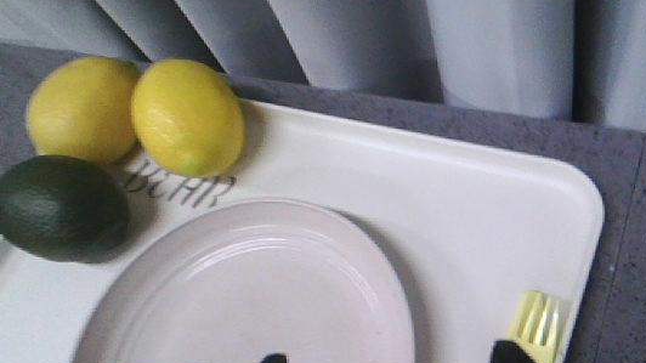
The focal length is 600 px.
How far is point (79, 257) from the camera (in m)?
0.37
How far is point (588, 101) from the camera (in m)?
0.36
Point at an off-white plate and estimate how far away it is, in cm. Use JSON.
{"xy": [265, 276], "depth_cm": 36.0}
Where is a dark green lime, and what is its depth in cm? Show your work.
Pixel: (63, 206)
Edge pixels: (64, 157), (64, 260)
Size in pixels = 260 − 157 = 103 px
Physical size ≈ 6.2 cm
Depth = focal length × physical size ÷ size in pixels = 600 × 6.2 ÷ 103 = 36.1 cm
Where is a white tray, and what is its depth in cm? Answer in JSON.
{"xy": [476, 225], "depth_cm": 33.9}
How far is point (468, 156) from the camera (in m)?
0.35
